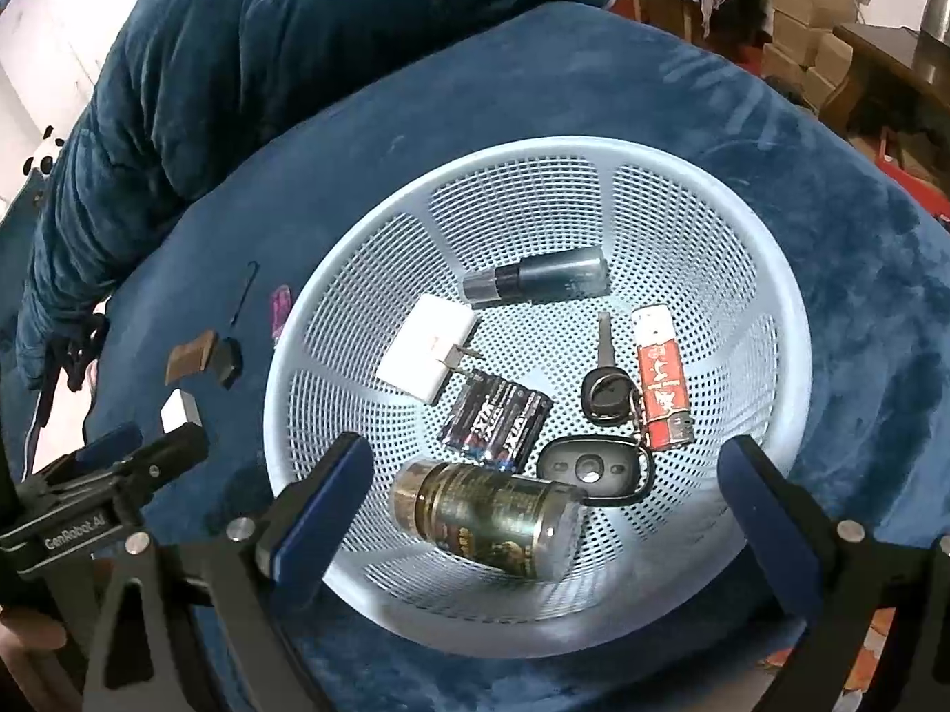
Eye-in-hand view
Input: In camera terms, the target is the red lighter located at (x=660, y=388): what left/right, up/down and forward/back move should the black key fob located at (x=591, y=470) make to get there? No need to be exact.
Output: right 37 millimeters / up 38 millimeters / forward 13 millimeters
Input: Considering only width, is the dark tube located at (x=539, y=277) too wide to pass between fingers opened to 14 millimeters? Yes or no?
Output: yes
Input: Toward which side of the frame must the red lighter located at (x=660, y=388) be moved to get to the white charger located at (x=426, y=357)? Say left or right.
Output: left
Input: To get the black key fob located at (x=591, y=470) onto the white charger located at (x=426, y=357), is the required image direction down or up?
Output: up
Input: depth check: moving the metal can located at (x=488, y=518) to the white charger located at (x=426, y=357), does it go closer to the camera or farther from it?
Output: farther
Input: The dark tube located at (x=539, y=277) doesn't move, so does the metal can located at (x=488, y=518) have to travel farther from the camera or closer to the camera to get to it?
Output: farther
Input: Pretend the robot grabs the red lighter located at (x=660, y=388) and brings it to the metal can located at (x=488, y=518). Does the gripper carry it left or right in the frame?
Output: left
